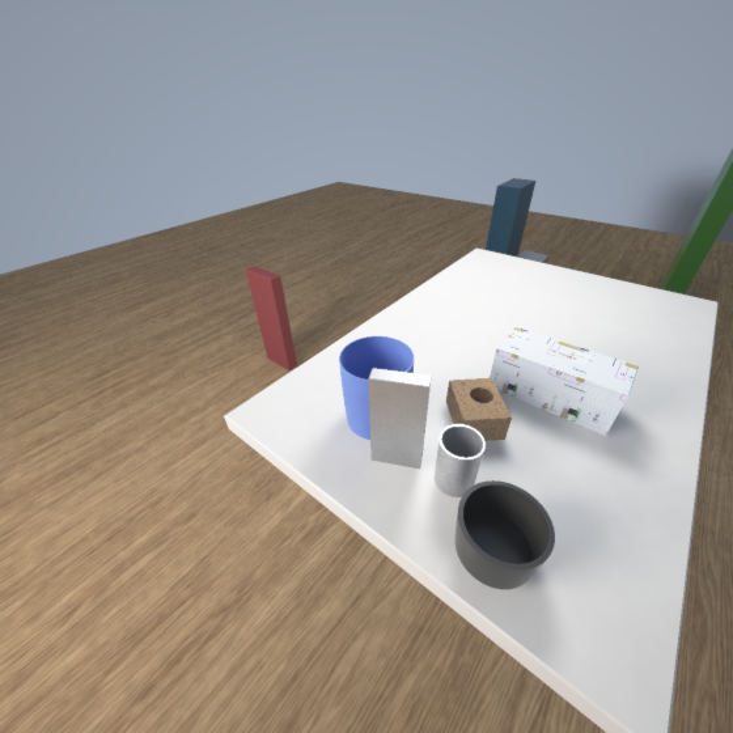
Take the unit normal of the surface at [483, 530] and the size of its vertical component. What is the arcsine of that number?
Roughly 90°.
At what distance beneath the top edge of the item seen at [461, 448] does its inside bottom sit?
Roughly 2.6 inches.
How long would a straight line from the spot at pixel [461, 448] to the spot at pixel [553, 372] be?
Roughly 6.4 inches.
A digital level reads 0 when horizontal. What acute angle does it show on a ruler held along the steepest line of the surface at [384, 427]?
Roughly 90°.
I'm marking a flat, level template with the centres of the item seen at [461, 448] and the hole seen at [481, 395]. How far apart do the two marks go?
Roughly 4.3 inches.
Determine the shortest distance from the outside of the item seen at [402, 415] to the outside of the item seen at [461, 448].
Roughly 0.6 inches.
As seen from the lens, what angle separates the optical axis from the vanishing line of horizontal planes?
Roughly 38°.
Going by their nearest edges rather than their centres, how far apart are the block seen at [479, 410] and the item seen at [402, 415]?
Roughly 2.2 inches.
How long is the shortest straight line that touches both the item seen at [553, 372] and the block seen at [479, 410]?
Roughly 1.0 inches.
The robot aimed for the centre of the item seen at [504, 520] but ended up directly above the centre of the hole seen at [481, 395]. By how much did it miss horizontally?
Roughly 6.9 inches.
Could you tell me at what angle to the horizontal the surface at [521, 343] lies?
Roughly 0°.
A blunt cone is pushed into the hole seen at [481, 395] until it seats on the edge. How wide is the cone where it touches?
Roughly 1.1 inches.
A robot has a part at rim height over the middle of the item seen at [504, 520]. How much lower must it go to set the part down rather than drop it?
Roughly 1.8 inches.
